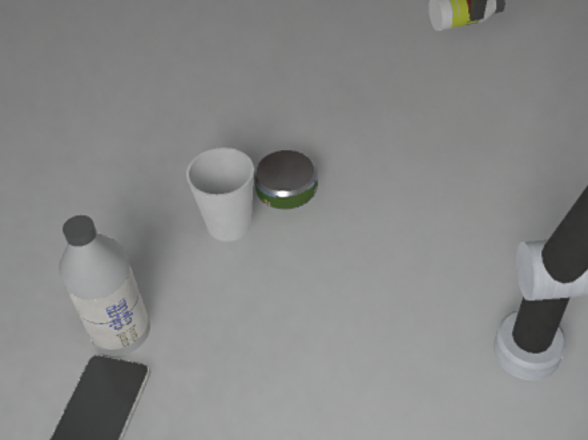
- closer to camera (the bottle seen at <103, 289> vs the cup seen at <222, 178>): bottle
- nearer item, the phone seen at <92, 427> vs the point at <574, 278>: point at <574, 278>
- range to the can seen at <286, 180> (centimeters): 100.4
